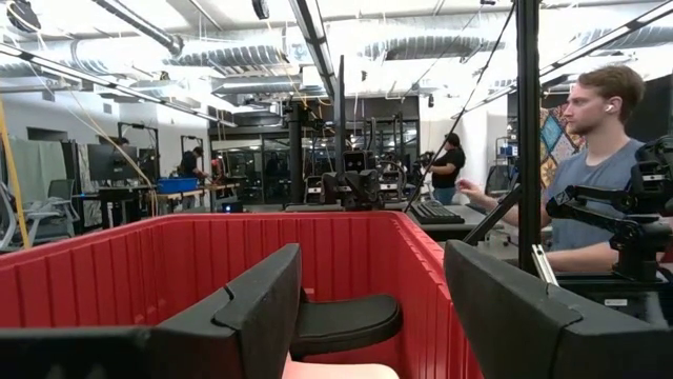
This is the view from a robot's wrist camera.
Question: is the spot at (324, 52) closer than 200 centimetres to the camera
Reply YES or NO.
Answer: NO.

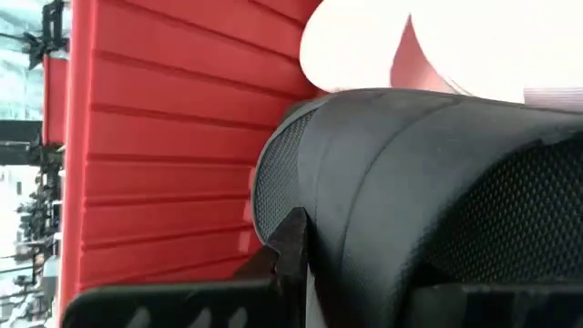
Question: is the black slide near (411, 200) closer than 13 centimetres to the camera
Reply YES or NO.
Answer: YES.

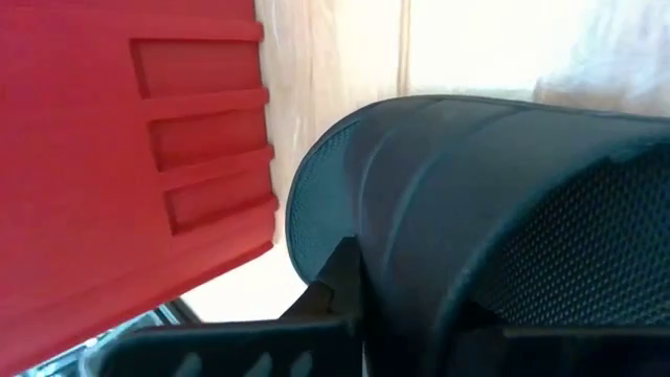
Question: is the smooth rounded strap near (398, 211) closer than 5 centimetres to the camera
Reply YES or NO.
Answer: NO.

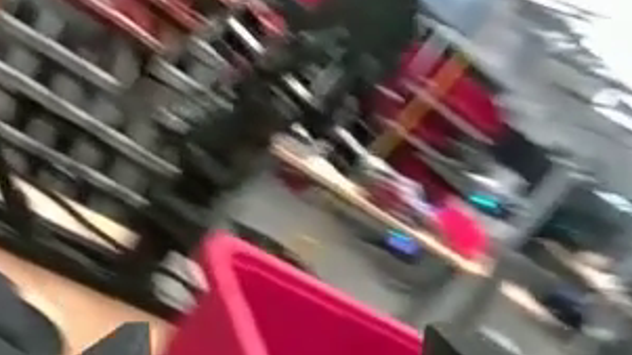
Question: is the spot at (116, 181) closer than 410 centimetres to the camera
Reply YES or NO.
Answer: YES.

